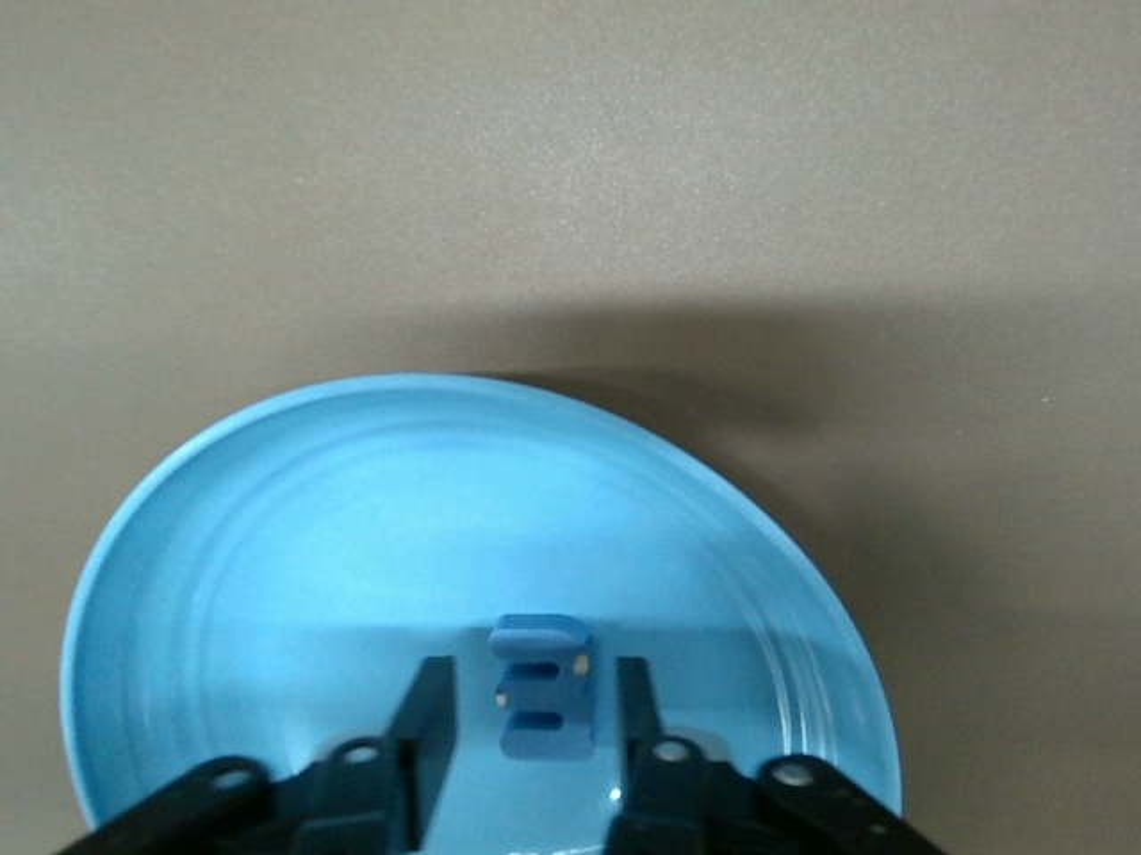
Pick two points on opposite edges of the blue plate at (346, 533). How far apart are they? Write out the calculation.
Actual span: about 17.2 cm
Edge pixels: (70, 614), (845, 614)
Span in the image = 845 - 70 = 775 px
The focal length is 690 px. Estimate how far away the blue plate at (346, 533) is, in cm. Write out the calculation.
Depth = focal length * actual span / span in the image = 690 * 17.2 / 775 = 15.3 cm
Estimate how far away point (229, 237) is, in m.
0.161
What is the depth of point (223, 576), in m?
0.171
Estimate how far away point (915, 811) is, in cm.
17.3
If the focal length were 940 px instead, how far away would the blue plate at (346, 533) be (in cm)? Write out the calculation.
Depth = focal length * actual span / span in the image = 940 * 17.2 / 775 = 20.9 cm
